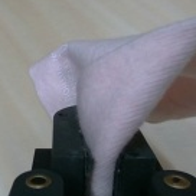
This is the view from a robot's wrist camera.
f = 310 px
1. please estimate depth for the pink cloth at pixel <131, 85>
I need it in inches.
3.2 in
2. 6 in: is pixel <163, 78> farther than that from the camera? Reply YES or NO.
NO
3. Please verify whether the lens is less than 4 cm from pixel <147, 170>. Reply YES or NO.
NO
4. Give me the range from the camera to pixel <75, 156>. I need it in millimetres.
78 mm
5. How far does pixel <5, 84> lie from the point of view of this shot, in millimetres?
225 mm
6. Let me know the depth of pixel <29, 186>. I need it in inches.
2.7 in
